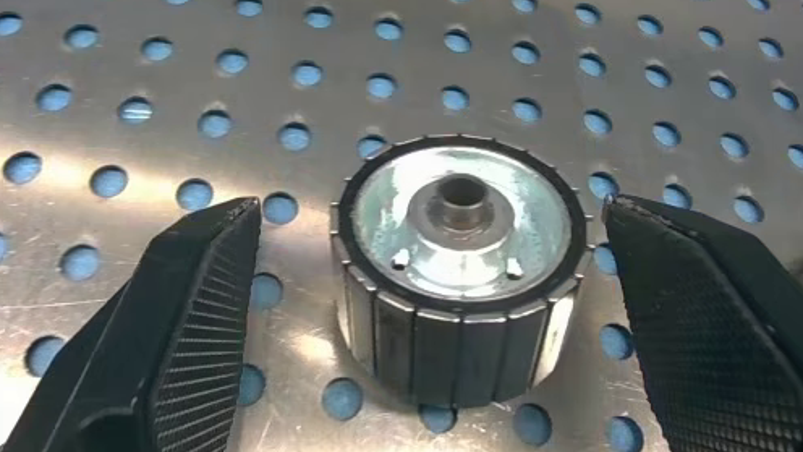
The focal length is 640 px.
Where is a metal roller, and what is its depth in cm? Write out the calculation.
Position in the image: (457, 232)
Edges: (458, 135), (458, 405)
Span in the image = 405 - 135 = 270 px
Real span ≈ 4.3 cm
Distance from the camera = focal length · real span / span in the image = 640 · 4.3 / 270 = 10.2 cm
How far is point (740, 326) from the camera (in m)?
0.067
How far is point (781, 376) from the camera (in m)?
0.061
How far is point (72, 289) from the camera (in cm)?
11.0
